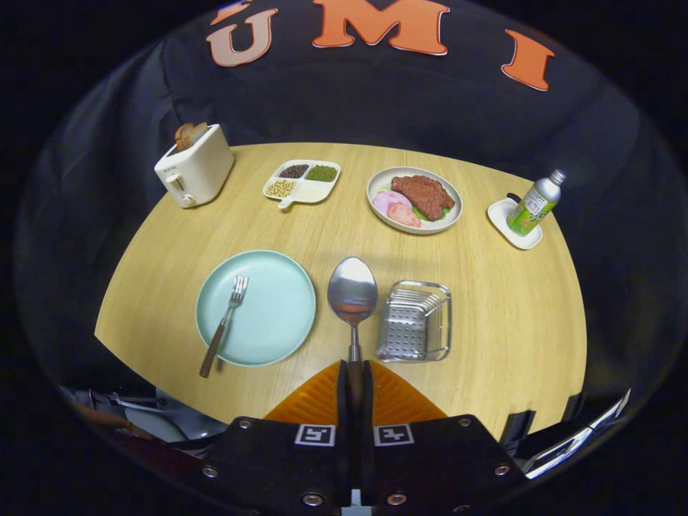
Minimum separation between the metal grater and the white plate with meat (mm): 148 mm
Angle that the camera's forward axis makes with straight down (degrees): 31 degrees
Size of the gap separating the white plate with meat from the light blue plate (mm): 179 mm
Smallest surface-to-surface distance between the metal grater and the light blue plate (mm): 95 mm
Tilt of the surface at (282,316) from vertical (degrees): 87 degrees
